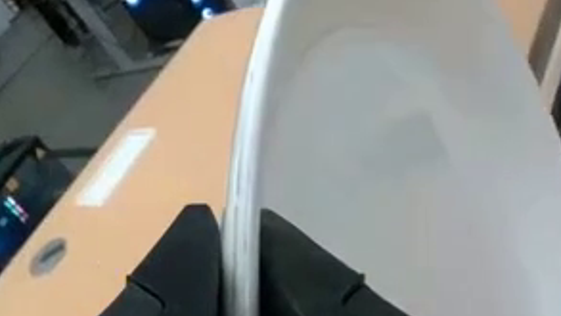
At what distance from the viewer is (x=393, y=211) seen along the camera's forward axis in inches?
6.94

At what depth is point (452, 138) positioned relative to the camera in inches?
8.15

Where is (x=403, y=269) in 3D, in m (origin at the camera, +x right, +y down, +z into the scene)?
(0.031, 0.029, 0.174)

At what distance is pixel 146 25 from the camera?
3.300m

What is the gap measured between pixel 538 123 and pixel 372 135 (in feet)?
0.234

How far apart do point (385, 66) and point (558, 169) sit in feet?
0.246

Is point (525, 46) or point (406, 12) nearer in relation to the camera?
point (406, 12)

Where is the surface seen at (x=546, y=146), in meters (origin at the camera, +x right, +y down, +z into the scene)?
(0.084, -0.004, 0.219)

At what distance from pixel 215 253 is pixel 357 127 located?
0.093 metres

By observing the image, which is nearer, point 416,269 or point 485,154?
point 416,269

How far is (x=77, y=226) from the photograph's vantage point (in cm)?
98.0

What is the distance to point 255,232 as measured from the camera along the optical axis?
0.087m

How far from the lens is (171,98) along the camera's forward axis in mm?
1158

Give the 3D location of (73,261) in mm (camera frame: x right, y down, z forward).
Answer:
(-313, 158, 909)

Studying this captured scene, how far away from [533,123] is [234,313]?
0.539 ft

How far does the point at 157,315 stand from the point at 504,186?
0.567 feet

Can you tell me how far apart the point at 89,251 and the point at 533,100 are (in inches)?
31.36

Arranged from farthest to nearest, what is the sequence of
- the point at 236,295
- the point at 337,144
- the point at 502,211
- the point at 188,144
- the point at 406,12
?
the point at 188,144
the point at 502,211
the point at 406,12
the point at 337,144
the point at 236,295

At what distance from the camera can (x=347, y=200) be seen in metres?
0.159

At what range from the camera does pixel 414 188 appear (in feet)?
0.618

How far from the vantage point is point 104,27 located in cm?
322.9

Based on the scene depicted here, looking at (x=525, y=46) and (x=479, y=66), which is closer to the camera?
(x=479, y=66)

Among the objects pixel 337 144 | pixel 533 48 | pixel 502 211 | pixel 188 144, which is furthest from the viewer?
pixel 188 144
